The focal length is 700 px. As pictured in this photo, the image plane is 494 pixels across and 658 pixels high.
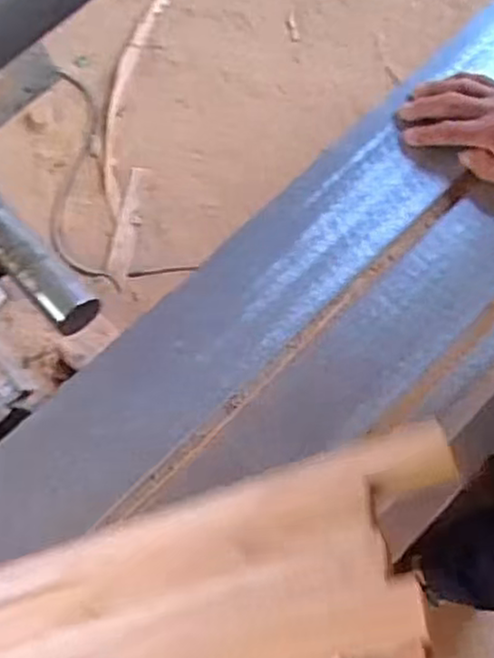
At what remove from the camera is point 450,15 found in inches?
63.45

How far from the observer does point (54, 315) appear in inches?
27.75

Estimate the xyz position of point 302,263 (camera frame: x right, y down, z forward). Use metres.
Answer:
(0.053, -0.062, 0.649)

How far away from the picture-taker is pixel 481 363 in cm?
60.1

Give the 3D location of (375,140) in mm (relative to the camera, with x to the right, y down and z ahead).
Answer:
(128, -187, 669)

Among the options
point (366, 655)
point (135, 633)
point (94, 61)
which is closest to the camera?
point (366, 655)

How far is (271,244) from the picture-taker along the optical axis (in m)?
0.655

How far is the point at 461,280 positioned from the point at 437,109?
16.5cm

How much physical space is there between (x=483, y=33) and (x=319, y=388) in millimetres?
404

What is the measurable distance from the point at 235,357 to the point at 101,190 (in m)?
1.071

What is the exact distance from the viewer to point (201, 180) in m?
1.606

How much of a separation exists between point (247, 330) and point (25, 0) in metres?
0.404

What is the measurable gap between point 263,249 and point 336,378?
0.139 m

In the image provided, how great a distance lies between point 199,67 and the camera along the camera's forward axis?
163.5 cm

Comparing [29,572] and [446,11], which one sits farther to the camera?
[446,11]

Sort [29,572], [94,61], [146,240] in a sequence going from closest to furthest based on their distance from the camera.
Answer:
[29,572] → [146,240] → [94,61]

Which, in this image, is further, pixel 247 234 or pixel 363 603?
pixel 247 234

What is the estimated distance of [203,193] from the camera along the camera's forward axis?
1596 millimetres

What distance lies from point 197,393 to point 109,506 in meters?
0.117

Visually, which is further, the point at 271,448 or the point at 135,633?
the point at 271,448

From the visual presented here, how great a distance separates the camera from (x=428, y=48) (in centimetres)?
164.6

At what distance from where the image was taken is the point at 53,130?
1646 mm

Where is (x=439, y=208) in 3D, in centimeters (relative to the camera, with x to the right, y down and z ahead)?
(18.6, -11.6, 65.4)
